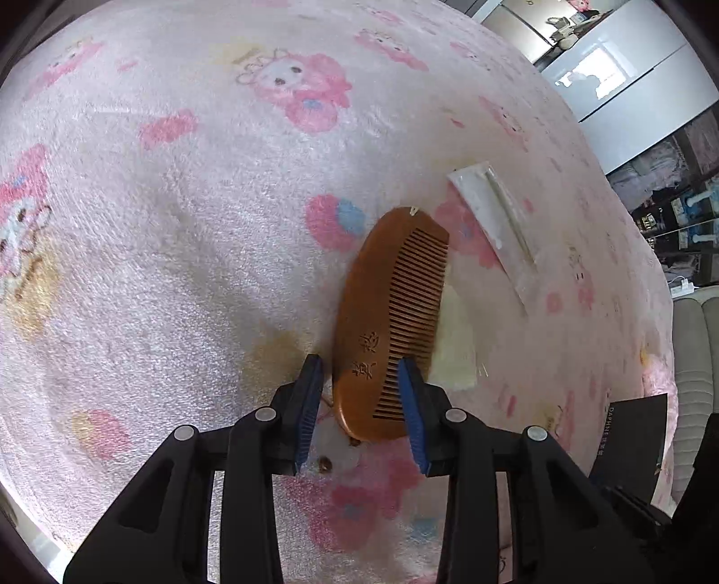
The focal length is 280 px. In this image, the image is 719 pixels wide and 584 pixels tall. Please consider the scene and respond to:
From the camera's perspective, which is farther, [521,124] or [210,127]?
[521,124]

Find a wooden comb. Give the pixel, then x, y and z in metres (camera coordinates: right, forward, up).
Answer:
[390,315], at (0.015, 0.126, -0.010)

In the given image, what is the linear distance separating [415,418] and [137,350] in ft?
0.33

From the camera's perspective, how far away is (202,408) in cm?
8.3

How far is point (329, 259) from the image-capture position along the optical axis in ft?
0.40

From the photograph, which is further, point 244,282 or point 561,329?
point 561,329

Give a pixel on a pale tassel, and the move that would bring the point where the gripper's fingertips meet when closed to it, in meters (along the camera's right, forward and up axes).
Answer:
[454,351], offset (0.052, 0.008, 0.004)

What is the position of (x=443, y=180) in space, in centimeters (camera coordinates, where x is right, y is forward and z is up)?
(5.7, 16.8, 7.5)

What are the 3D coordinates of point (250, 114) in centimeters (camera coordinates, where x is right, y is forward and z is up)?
(-5.7, 11.6, 9.5)

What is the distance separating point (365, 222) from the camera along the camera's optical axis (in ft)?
0.44

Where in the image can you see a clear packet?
(494, 225)

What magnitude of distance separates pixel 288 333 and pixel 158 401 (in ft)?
0.20

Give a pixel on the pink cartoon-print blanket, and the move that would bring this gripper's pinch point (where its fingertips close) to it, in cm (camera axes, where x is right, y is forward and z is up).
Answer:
[180,202], offset (-7.4, -3.7, 7.3)

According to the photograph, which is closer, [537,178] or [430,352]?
[430,352]

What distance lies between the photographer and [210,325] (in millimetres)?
92

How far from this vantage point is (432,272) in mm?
143

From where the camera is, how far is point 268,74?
4.95 inches

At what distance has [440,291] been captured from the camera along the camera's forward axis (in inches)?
5.61

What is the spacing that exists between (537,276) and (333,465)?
20.6 centimetres

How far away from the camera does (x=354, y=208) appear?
0.433ft

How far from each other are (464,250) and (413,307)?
0.06 m

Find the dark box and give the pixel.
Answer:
(629, 431)
